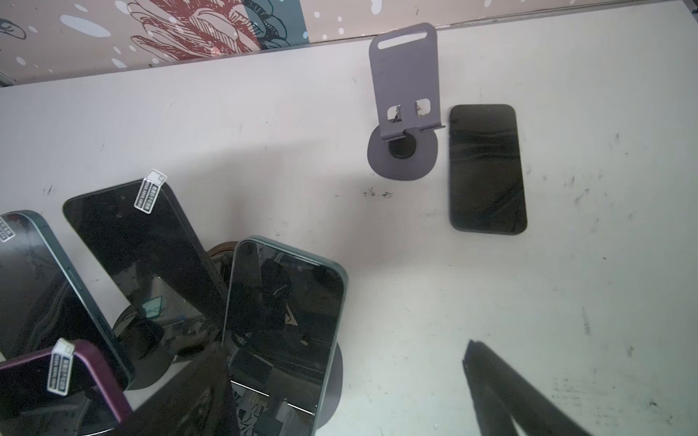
1. If you swept your eyes up from the bottom edge of the picture, which of the teal-edged phone at pixel (282, 320) or the black phone at pixel (488, 169) would you come to first?
Options: the teal-edged phone | the black phone
the teal-edged phone
2. Is it correct to say that the teal-edged phone at pixel (282, 320) sits farther from the camera than the black phone at pixel (488, 169)?
Options: yes | no
no
3. Suppose each object is pasted where the other one was. Is the teal-edged phone at pixel (282, 320) now to the left or right of the black phone at pixel (488, 169)?
Options: right | left
right
4. Adding atmospheric haze in post, where far objects fade toward gray, which of the teal-edged phone at pixel (282, 320) or the black phone at pixel (488, 169) would fade more toward gray?
Options: the teal-edged phone | the black phone
the black phone
